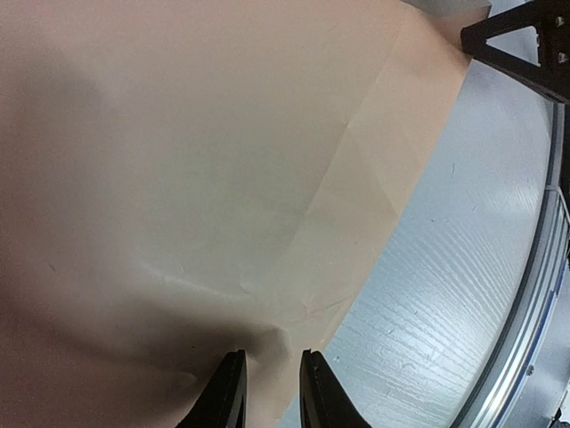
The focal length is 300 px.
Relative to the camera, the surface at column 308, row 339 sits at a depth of 4.4 inches.
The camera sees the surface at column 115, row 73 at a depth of 3.3 inches.
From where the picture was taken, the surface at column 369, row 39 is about 5.0 inches away.
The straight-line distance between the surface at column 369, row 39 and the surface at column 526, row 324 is 10.3 inches.
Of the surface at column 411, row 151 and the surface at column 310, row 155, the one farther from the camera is the surface at column 411, row 151.
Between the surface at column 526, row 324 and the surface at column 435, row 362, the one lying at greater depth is the surface at column 526, row 324.
